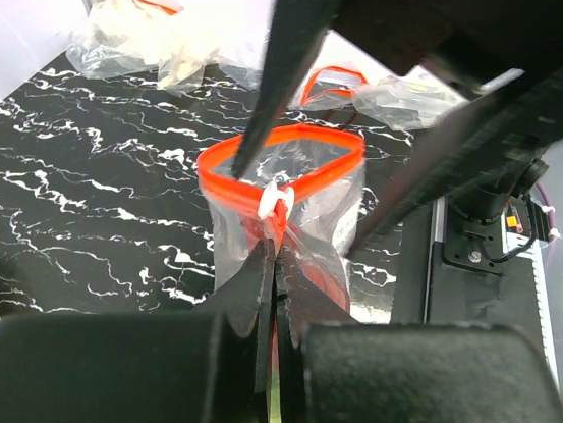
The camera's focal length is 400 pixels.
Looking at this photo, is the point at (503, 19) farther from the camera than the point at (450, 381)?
yes

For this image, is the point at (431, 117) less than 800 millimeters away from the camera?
yes

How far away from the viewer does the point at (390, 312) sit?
Looks like 447 millimeters.

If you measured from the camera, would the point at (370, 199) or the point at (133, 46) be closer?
The point at (370, 199) is in front.

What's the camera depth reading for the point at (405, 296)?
The camera is 464 millimeters from the point at (405, 296).

